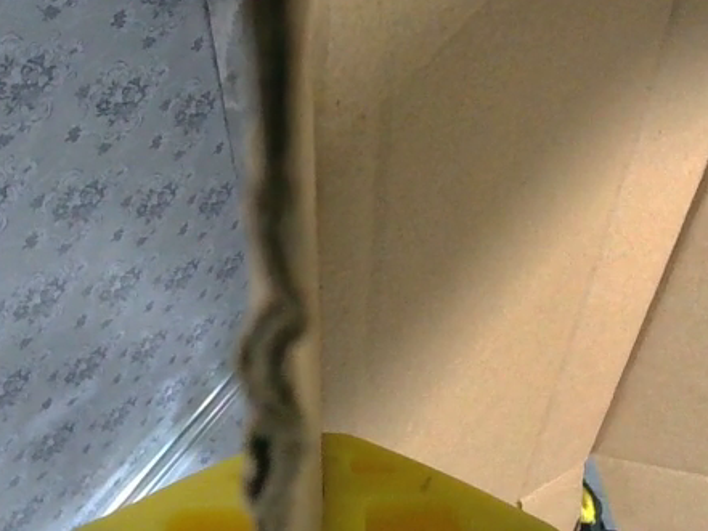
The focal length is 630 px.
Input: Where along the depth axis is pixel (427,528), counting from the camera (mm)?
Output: 75 millimetres
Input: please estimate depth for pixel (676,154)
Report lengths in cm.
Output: 21.2 centimetres
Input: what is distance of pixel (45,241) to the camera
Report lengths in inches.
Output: 17.9 inches
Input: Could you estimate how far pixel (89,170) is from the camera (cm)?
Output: 45.9 centimetres
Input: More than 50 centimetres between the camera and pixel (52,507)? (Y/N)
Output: Y
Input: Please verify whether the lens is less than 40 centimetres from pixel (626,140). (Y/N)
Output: Y
